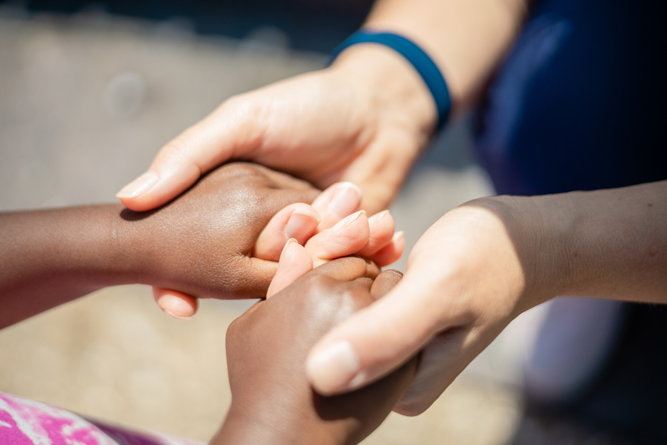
Distance (the blue elastic bracelet near (414,60), the point at (603,217)): 12.7cm
Distance (the point at (320,217), the point at (53,327)): 21.7cm
larger camera distance the point at (603,217) or the blue elastic bracelet: The blue elastic bracelet
depth to the point at (433,12): 29.4cm
